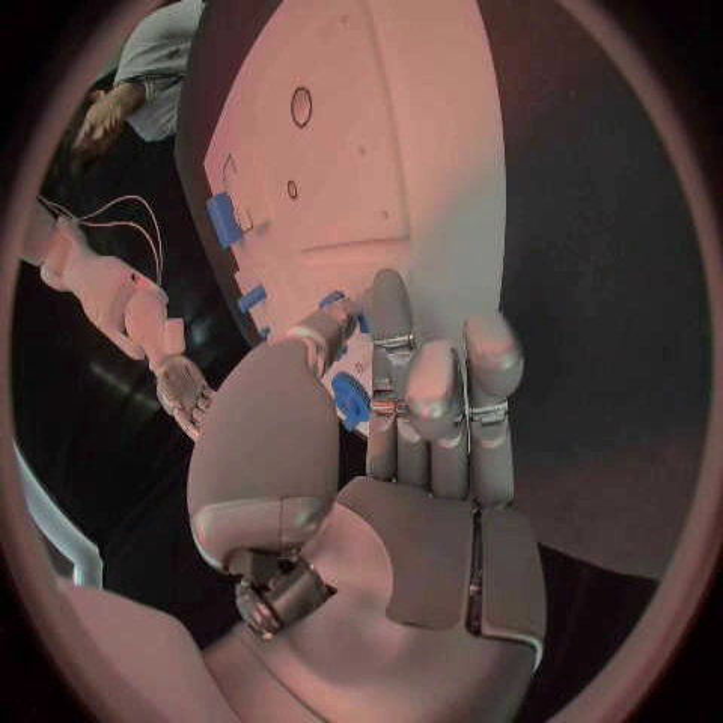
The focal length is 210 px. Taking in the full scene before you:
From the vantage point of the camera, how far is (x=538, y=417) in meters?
0.104

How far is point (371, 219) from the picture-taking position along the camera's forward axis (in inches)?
4.07

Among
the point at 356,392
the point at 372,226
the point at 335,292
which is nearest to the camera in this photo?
the point at 372,226

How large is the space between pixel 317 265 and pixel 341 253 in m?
0.032

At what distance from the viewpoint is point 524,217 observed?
64mm

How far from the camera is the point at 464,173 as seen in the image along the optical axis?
70 mm

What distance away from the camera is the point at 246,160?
0.420 feet

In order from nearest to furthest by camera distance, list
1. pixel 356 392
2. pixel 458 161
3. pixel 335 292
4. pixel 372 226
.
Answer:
pixel 458 161, pixel 372 226, pixel 335 292, pixel 356 392

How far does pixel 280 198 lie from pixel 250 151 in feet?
0.158

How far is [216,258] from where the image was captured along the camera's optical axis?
38.2 cm

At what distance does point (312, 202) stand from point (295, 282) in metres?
0.082

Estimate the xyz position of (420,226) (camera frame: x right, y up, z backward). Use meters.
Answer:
(0.031, 0.056, -0.096)

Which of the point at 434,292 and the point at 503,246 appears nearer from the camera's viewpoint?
the point at 503,246

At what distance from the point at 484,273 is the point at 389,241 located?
0.184 ft

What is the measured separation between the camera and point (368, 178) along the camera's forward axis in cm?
9.1

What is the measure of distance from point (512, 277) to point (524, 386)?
2.31 inches

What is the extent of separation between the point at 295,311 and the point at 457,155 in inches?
7.69

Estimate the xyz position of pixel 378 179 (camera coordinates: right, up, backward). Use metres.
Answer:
(0.008, 0.074, -0.088)

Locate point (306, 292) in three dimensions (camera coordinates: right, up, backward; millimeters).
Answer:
(-55, 52, -189)

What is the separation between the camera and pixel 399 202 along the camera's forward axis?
3.56 inches

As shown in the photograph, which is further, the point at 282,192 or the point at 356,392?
the point at 356,392

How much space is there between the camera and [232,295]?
42.4 cm

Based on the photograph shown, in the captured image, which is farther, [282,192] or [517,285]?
[282,192]
